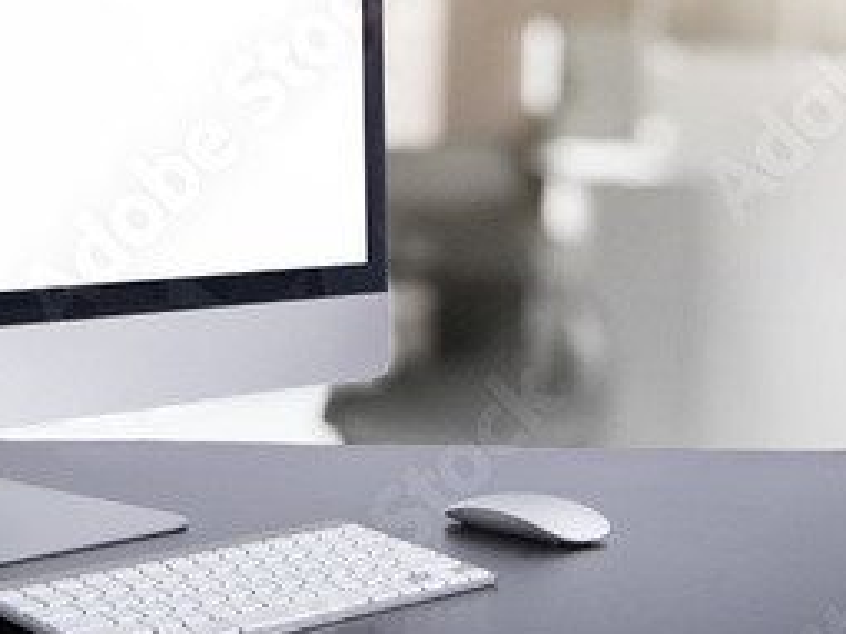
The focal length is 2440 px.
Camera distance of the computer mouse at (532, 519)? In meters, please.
1.39 m
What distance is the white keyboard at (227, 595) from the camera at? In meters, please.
1.22 m
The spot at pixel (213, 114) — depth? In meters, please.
1.48 m
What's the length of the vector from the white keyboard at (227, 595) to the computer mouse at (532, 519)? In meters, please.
0.24 m
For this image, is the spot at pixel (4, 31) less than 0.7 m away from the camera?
No
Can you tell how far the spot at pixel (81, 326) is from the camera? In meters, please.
1.39 m
